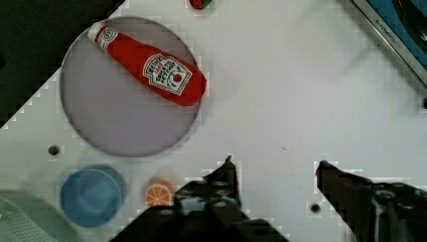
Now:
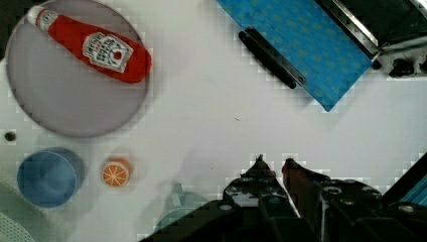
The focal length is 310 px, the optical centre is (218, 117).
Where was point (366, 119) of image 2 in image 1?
[304, 92]
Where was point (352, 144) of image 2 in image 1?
[289, 116]
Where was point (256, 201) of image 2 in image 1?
on the gripper
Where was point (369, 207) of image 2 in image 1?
on the gripper
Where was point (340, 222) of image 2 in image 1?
on the gripper
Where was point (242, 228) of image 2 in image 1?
on the gripper
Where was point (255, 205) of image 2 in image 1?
on the gripper
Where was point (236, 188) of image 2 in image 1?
on the gripper
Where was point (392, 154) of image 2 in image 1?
[326, 129]
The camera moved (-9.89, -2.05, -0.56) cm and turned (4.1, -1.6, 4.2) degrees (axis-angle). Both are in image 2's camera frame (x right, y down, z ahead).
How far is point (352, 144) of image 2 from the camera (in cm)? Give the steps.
In image 1: (289, 116)
Lens distortion: small
With the camera's turn undone = (289, 116) rotated by (-4.1, 1.6, -4.2) degrees = (299, 133)
Parallax in x = 299 - 352 = -53 px
Pixels from centre = 299 - 218 = 81 px
Depth = (focal length * move right - pixels from centre * move ahead) / parallax = (310 * (-9.89) - 81 * (-0.56)) / (-53) = (-3065.9 - (-45.36)) / (-53) = -3020.54 / (-53) = 57.0 cm
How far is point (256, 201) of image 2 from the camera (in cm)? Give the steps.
In image 1: it moves with the camera, so can't triangulate
Depth: about 11.3 cm
